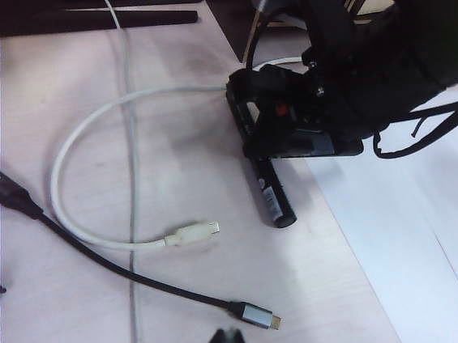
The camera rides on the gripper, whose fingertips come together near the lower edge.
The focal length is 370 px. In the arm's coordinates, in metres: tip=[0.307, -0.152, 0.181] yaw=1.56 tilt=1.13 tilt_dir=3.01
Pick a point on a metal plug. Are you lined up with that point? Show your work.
Metal plug: pixel (255, 316)
Spot straight below the gripper: below the image
Error right in the image ≈ 0.039 m
Error up in the image ≈ 0.049 m
Image right, in the arm's axes = (cos(yaw), sin(yaw)) = (cos(1.56), sin(1.56)) = (0.011, 1.000)
Image up, in the arm's axes = (-sin(yaw), cos(yaw)) = (-1.000, 0.011)
Move = error right * image right + error up * image up = 0.039 * (0.011, 1.000) + 0.049 * (-1.000, 0.011) = (-0.049, 0.040) m
Target = tip + move = (0.307, -0.152) + (-0.049, 0.040) = (0.258, -0.112) m
Length of the move = sqrt((-0.049)^2 + 0.040^2) = 0.063 m
Lined up (within 0.02 m)? 0.063 >= 0.02, so no
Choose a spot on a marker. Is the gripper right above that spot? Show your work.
Marker: pixel (273, 195)
Spot straight below the gripper: below the image
Error right in the image ≈ 0.047 m
Error up in the image ≈ 0.140 m
Image right, in the arm's axes = (cos(yaw), sin(yaw)) = (cos(1.56), sin(1.56)) = (0.011, 1.000)
Image up, in the arm's axes = (-sin(yaw), cos(yaw)) = (-1.000, 0.011)
Move = error right * image right + error up * image up = 0.047 * (0.011, 1.000) + 0.140 * (-1.000, 0.011) = (-0.139, 0.049) m
Target = tip + move = (0.307, -0.152) + (-0.139, 0.049) = (0.168, -0.103) m
Length of the move = sqrt((-0.139)^2 + 0.049^2) = 0.147 m
Lined up (within 0.02 m)? 0.147 >= 0.02, so no
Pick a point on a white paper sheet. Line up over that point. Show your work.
White paper sheet: pixel (422, 268)
Spot straight below the gripper: below the image
Error right in the image ≈ 0.184 m
Error up in the image ≈ 0.105 m
Image right, in the arm's axes = (cos(yaw), sin(yaw)) = (cos(1.56), sin(1.56)) = (0.011, 1.000)
Image up, in the arm's axes = (-sin(yaw), cos(yaw)) = (-1.000, 0.011)
Move = error right * image right + error up * image up = 0.184 * (0.011, 1.000) + 0.105 * (-1.000, 0.011) = (-0.103, 0.185) m
Target = tip + move = (0.307, -0.152) + (-0.103, 0.185) = (0.204, 0.033) m
Length of the move = sqrt((-0.103)^2 + 0.185^2) = 0.212 m
Already lined up (within 0.02 m)? 0.212 >= 0.02, so no
